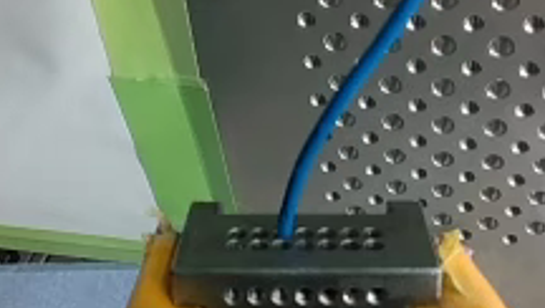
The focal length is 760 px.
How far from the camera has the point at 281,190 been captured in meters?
0.364

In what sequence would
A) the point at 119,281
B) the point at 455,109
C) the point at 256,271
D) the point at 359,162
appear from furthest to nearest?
the point at 119,281
the point at 359,162
the point at 455,109
the point at 256,271

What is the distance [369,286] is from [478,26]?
7.08 inches

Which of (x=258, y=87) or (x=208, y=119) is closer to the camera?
(x=258, y=87)

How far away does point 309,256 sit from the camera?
115 millimetres

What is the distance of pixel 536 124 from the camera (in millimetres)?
295

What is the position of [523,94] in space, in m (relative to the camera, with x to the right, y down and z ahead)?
(0.095, -0.022, 0.286)

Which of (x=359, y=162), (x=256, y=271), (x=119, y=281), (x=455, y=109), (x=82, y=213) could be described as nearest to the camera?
(x=256, y=271)

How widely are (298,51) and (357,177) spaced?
0.074 metres

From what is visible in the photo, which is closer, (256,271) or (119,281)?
(256,271)

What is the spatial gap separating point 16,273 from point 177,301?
0.384 metres

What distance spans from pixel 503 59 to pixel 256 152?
121 millimetres

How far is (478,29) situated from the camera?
0.887ft

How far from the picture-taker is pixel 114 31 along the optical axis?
313 mm

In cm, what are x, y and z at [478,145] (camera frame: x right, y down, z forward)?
(8.5, -0.4, 31.0)

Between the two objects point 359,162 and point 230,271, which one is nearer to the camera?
point 230,271

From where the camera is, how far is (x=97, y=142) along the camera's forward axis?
0.371 meters

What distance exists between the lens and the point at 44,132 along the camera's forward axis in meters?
0.376

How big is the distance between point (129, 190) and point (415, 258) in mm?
297

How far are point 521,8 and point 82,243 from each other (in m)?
0.294

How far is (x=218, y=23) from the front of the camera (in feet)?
0.974

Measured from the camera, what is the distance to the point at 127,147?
0.368m

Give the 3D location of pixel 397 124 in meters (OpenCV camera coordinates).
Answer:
(0.052, -0.012, 0.316)
